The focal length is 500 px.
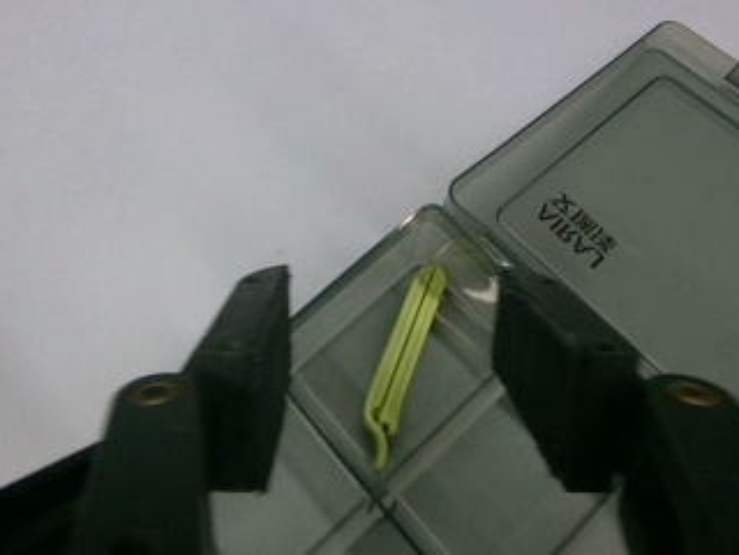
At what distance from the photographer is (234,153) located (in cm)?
19.5

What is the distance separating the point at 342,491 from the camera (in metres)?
0.15

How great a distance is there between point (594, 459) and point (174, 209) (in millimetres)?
164

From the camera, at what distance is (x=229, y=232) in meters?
0.18

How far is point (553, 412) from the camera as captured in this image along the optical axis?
0.08 metres

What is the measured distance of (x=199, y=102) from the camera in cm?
20.4

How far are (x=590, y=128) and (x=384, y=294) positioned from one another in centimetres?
9.8

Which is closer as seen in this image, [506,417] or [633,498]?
[633,498]

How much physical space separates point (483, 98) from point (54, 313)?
0.18 m

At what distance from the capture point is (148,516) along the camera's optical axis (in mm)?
47

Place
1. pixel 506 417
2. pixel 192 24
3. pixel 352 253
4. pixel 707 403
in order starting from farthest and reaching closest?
pixel 192 24
pixel 352 253
pixel 506 417
pixel 707 403

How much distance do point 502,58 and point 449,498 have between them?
0.557ft

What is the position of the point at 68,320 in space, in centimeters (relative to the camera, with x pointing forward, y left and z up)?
(17.4, 10.7, -1.5)

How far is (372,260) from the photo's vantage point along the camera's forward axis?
6.82 inches

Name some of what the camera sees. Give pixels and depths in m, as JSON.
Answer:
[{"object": "green clip", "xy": [402, 352], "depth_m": 0.165}]

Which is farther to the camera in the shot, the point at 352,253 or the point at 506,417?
the point at 352,253

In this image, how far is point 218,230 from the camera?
18.5 cm

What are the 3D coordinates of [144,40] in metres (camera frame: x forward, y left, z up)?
(0.215, 0.098, 0.103)
